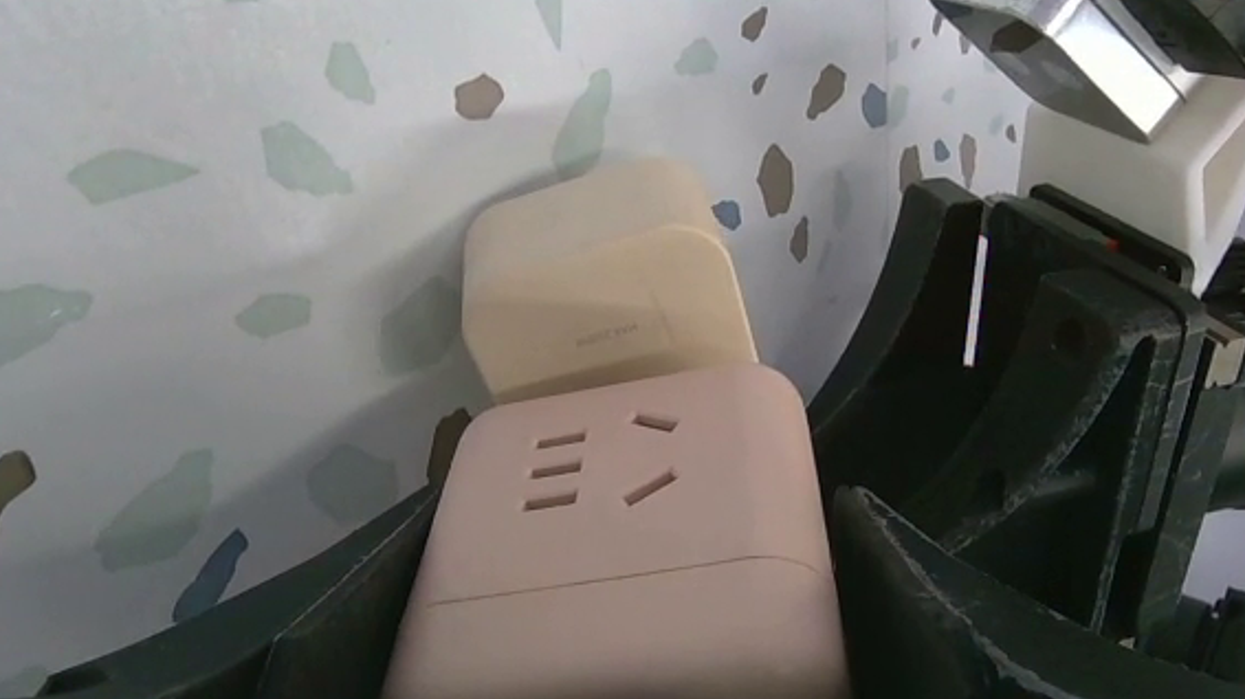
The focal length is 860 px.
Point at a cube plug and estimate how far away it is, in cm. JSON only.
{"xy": [625, 574], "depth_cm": 10.3}
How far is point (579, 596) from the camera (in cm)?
10.1
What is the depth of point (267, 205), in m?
0.132
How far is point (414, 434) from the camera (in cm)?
16.2
